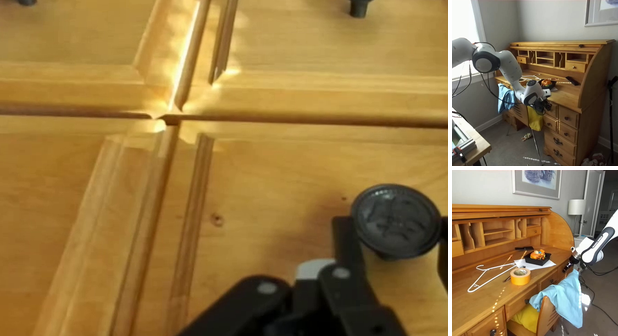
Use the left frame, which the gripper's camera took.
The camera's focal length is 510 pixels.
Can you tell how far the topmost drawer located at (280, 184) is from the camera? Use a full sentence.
The topmost drawer located at (280, 184) appears at a camera distance of 202 mm.
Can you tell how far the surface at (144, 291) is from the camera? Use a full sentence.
The surface at (144, 291) appears at a camera distance of 182 mm.
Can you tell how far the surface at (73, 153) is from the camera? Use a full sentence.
The surface at (73, 153) appears at a camera distance of 223 mm.
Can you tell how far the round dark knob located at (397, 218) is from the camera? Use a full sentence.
The round dark knob located at (397, 218) appears at a camera distance of 162 mm.
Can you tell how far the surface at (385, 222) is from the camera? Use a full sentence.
The surface at (385, 222) appears at a camera distance of 162 mm.
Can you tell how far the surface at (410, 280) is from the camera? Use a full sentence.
The surface at (410, 280) appears at a camera distance of 167 mm.
